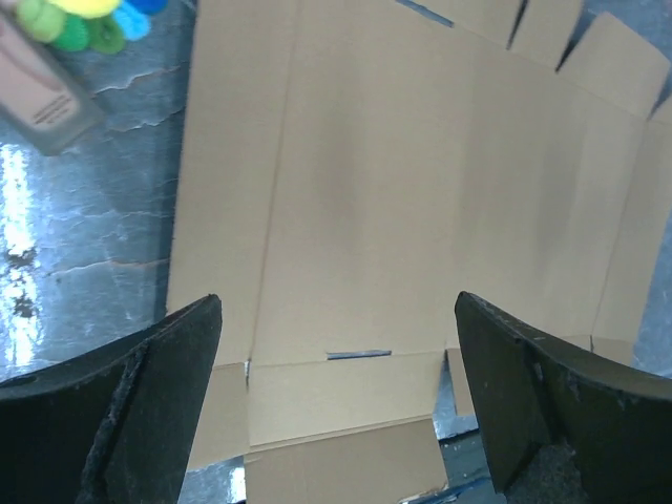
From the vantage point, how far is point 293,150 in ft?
0.858

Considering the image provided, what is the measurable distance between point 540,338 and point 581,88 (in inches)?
15.03

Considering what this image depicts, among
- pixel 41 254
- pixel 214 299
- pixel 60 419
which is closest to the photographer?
pixel 60 419

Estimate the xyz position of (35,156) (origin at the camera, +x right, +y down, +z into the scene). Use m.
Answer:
(-0.150, -0.047, 0.198)

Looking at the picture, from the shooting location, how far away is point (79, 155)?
207mm

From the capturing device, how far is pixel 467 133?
1.081 feet

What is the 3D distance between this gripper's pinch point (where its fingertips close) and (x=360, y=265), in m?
0.157

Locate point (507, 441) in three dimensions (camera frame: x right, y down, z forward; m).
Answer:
(0.042, 0.048, 0.103)

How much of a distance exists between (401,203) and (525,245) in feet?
0.521

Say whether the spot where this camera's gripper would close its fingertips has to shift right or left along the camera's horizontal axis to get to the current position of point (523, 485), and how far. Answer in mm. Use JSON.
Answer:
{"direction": "right", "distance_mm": 44}

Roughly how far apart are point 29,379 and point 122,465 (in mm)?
25

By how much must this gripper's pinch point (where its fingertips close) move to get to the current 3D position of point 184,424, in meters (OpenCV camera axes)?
(-0.043, 0.029, -0.035)

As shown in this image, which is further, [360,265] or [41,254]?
[360,265]

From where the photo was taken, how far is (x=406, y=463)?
0.349 m

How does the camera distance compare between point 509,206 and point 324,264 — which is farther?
point 509,206

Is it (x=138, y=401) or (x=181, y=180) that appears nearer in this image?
(x=138, y=401)

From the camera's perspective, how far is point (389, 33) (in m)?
0.277

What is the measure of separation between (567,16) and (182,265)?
381 mm

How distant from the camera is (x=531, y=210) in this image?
1.274 ft

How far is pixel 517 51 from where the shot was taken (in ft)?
1.107

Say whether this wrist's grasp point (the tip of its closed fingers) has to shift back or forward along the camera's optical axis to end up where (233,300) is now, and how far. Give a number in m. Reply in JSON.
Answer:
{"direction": "forward", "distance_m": 0.113}

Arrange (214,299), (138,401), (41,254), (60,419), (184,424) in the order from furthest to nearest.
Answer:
(41,254), (214,299), (184,424), (138,401), (60,419)

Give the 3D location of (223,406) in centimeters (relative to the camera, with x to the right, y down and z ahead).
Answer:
(-7.8, 10.0, 26.8)

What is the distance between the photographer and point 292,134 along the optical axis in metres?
0.259

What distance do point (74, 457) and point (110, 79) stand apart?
198 millimetres

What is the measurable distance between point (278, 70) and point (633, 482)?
9.78 inches

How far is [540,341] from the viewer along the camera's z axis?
0.097m
